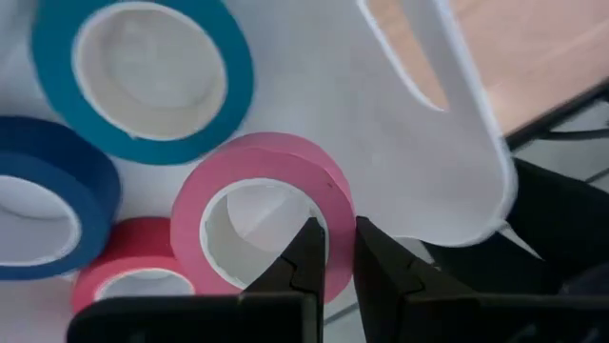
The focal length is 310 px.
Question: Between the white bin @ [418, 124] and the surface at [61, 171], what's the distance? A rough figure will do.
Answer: Approx. 6in

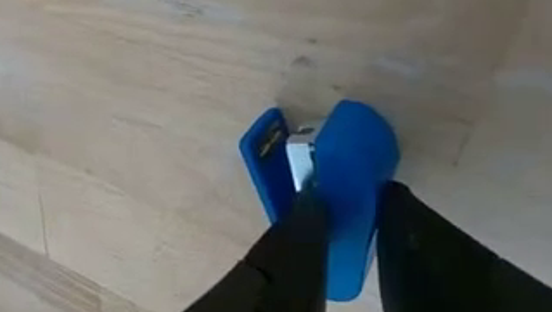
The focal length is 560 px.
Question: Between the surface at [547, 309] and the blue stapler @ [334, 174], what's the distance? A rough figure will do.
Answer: Approx. 2in

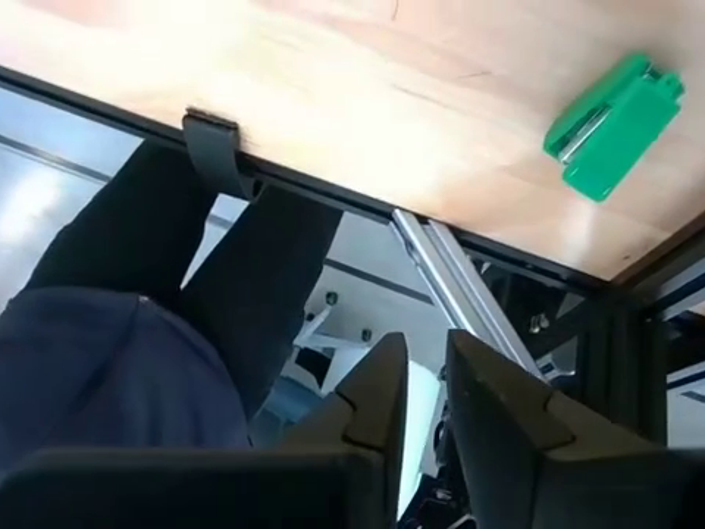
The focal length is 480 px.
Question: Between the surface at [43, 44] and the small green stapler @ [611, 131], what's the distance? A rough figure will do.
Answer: Approx. 9in

